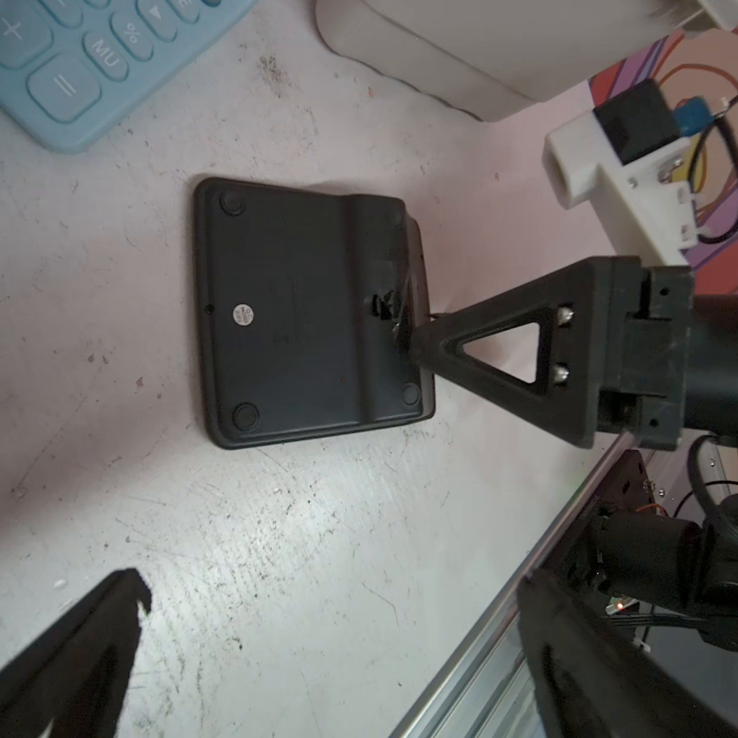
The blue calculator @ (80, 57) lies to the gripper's left.
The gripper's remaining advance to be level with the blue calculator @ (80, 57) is 5 inches.
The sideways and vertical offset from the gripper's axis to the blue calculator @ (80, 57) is 4 inches to the left and 5 inches up.
